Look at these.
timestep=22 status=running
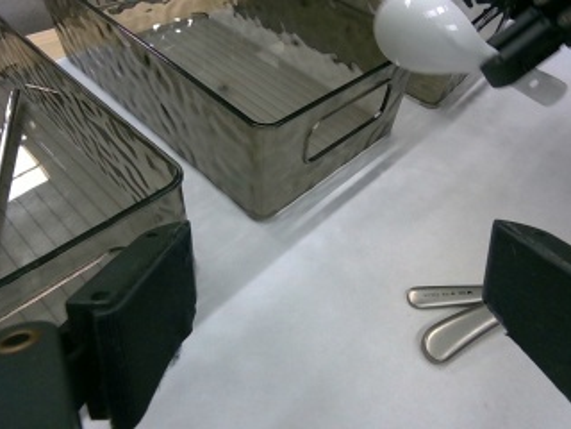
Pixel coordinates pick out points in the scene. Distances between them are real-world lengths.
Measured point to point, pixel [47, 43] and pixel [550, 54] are 40.6 centimeters apart.
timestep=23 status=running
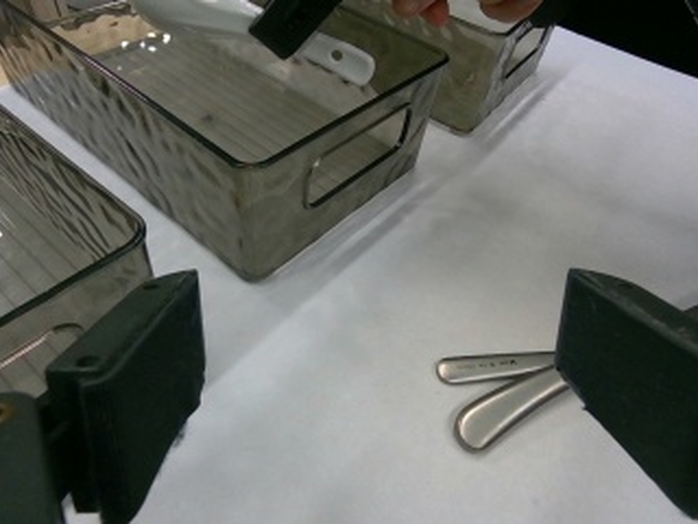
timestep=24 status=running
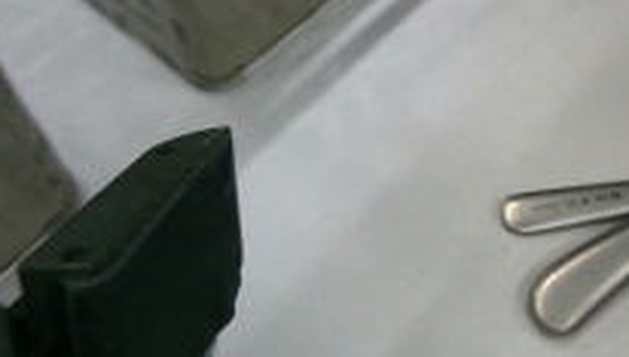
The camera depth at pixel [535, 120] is 21.4 centimeters.
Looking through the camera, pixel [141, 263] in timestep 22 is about 7.7 centimeters away.
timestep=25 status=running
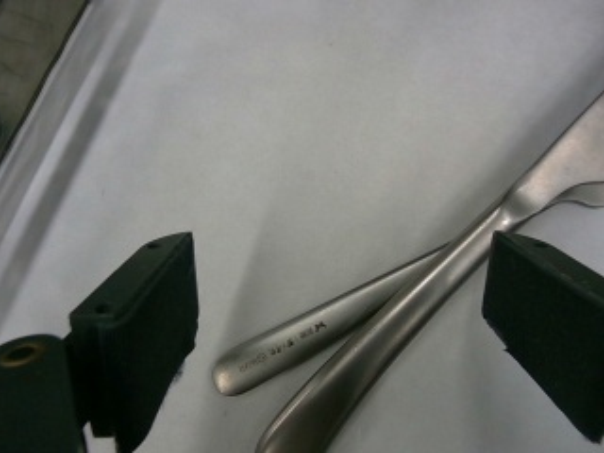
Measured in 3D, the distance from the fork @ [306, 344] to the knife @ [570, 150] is 10.3 centimeters.
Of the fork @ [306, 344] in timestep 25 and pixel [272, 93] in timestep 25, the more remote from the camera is pixel [272, 93] in timestep 25.
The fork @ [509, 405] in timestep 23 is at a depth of 21.4 centimeters.
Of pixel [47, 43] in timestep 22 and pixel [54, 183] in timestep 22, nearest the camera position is pixel [54, 183] in timestep 22.
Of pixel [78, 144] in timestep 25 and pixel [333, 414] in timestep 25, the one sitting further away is pixel [78, 144] in timestep 25.
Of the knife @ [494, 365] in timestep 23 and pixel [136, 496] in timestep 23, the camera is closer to pixel [136, 496] in timestep 23.
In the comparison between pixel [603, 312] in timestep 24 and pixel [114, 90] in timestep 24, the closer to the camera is pixel [603, 312] in timestep 24.
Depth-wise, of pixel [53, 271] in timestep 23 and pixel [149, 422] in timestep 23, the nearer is pixel [149, 422] in timestep 23.
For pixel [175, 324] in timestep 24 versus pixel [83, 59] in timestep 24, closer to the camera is pixel [175, 324] in timestep 24.
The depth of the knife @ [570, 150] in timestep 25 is 12.6 centimeters.
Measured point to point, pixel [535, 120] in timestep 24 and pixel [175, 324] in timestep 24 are 16.4 centimeters apart.
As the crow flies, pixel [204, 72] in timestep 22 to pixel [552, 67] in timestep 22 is 37.4 centimeters.
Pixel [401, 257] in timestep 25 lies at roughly 13.6 centimeters from the camera.
